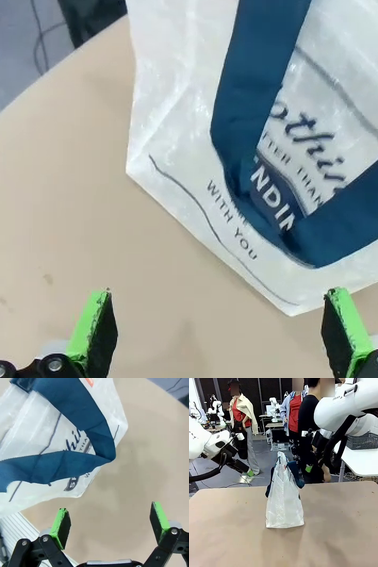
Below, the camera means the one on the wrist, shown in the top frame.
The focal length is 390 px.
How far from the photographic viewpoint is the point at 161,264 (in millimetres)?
402

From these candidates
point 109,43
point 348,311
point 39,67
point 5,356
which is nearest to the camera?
point 348,311

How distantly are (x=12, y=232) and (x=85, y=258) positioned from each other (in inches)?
3.52

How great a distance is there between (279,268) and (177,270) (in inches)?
4.59

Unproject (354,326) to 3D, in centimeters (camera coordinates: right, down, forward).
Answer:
(5.2, 4.4, 11.0)

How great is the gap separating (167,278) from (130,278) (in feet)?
0.129

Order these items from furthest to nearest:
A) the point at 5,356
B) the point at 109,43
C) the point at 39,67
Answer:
the point at 39,67 → the point at 109,43 → the point at 5,356

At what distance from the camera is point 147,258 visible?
1.322ft

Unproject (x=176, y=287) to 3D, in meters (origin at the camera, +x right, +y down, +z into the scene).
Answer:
(-0.014, 0.102, 0.396)

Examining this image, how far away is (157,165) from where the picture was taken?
381 mm

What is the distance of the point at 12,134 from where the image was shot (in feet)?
1.426

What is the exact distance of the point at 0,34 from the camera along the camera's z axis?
1535 millimetres

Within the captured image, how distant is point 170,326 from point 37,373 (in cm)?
30.1

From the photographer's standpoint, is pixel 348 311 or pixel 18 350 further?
pixel 18 350

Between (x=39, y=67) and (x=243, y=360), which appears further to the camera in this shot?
(x=39, y=67)

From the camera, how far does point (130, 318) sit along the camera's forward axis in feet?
1.244

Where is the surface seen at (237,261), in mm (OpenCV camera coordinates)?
(48, 74, 386)

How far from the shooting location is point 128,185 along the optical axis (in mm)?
429

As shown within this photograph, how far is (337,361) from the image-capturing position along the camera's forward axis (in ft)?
0.371

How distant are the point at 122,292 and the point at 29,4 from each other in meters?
1.739

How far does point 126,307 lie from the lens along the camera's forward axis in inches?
15.07

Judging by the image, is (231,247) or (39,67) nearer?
(231,247)

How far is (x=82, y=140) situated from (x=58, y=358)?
37.0cm
